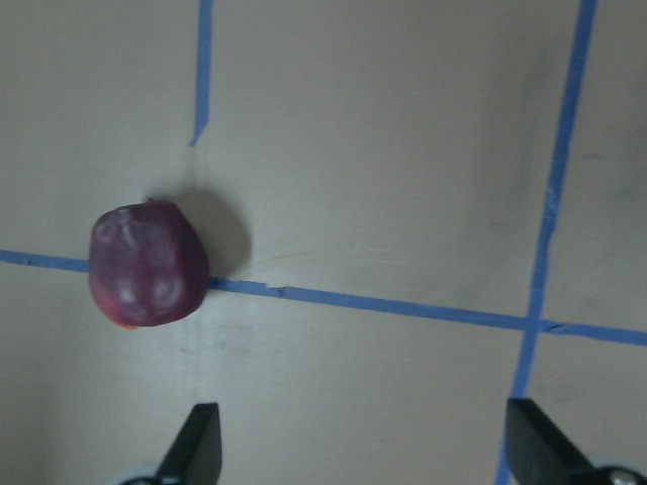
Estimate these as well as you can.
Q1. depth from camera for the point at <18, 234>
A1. Close to 36.5 centimetres.

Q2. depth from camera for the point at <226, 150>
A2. Close to 33.0 centimetres.

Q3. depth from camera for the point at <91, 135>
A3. Close to 34.1 centimetres.

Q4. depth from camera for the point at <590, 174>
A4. Close to 30.3 centimetres.

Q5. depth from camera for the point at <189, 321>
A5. Close to 36.1 centimetres.

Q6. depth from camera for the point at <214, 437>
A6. Close to 13.9 centimetres.

